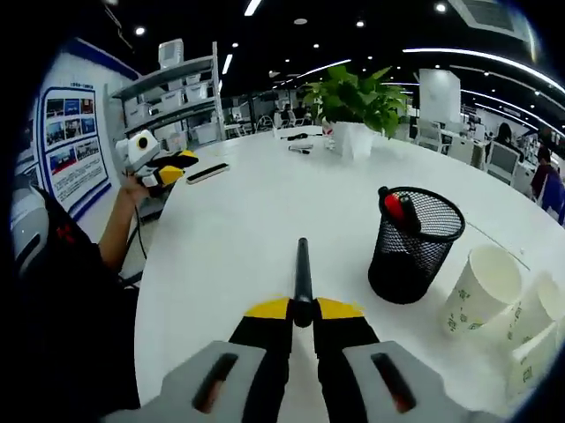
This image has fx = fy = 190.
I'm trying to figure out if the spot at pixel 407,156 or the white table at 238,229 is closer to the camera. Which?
white table at 238,229
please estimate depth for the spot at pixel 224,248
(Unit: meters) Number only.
0.268
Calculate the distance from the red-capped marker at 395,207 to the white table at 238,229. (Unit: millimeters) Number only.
254
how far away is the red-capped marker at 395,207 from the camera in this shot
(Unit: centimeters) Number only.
12.7
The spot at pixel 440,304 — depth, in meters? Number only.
0.145
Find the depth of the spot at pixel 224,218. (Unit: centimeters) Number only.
34.4
